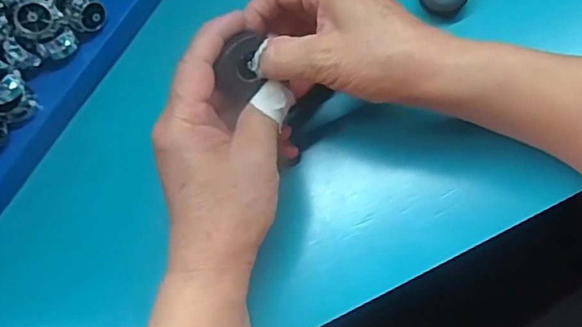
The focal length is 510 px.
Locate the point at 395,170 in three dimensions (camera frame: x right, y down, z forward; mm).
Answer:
(69, 4, 329)

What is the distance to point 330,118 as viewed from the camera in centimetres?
33.9

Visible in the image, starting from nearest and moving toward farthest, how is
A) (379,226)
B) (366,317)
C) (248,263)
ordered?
(248,263) → (379,226) → (366,317)

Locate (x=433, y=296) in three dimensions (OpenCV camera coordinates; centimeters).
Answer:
(15.2, 14.0, 53.6)

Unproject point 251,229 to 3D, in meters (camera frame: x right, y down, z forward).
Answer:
(-0.019, 0.034, 0.284)

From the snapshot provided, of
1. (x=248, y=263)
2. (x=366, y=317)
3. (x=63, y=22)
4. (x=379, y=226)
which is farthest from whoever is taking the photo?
(x=366, y=317)

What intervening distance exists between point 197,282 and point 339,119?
133 mm

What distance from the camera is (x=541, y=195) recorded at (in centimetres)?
29.5

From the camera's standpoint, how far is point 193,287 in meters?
0.275

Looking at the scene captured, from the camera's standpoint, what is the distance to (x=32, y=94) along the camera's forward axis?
375mm

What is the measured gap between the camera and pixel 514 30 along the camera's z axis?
34.5 centimetres

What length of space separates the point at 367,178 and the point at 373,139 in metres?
0.026

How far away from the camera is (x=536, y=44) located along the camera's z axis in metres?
0.342

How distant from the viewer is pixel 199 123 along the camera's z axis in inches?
11.06

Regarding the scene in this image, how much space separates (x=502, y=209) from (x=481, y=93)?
0.293ft

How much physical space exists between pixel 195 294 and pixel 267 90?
11.5 centimetres

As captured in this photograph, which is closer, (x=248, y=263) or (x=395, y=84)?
(x=395, y=84)

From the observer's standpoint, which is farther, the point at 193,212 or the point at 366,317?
the point at 366,317

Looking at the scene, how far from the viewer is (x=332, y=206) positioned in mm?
328

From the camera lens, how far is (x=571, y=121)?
25.4 cm

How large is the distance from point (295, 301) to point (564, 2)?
0.926ft

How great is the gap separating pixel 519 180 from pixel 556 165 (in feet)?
0.080

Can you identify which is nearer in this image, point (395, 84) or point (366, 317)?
point (395, 84)
